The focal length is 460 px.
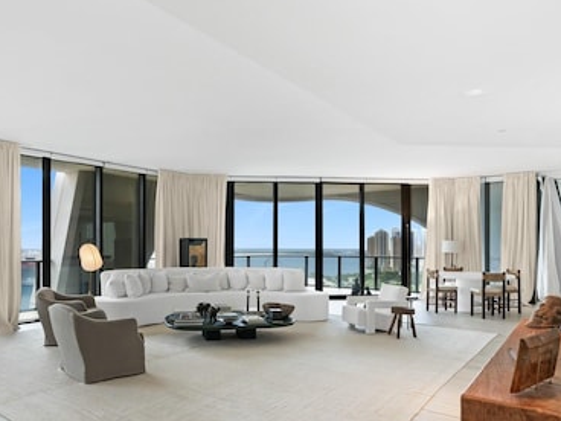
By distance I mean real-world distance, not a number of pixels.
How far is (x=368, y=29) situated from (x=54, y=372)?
4.00 m

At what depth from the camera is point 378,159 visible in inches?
333

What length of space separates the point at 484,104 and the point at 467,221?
23.4 ft

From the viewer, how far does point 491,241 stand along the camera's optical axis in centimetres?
1103

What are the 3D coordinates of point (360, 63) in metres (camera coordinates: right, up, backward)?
(0.52, 0.99, -3.35)

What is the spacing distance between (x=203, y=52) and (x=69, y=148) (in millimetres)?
4382

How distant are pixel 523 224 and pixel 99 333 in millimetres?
9244

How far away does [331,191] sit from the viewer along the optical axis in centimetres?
1106

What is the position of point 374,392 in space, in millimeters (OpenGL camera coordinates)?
(792, -1587, -4039)

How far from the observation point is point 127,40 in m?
3.23

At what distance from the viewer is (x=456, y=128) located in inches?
210

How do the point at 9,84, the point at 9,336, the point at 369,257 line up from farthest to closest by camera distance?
1. the point at 369,257
2. the point at 9,336
3. the point at 9,84

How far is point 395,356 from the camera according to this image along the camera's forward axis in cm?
544

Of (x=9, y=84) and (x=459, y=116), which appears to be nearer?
(x=9, y=84)

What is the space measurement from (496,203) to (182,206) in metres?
6.97

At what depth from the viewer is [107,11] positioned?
282 centimetres

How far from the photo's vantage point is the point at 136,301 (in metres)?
6.76

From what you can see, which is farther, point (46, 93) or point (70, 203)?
point (70, 203)

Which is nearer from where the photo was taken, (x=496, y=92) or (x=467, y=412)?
(x=467, y=412)

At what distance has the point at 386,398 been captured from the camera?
154 inches

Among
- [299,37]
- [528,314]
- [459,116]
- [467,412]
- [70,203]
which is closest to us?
[467,412]

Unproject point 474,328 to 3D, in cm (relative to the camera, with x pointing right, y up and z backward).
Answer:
(295, -186, -753)

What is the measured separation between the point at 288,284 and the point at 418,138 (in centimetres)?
350
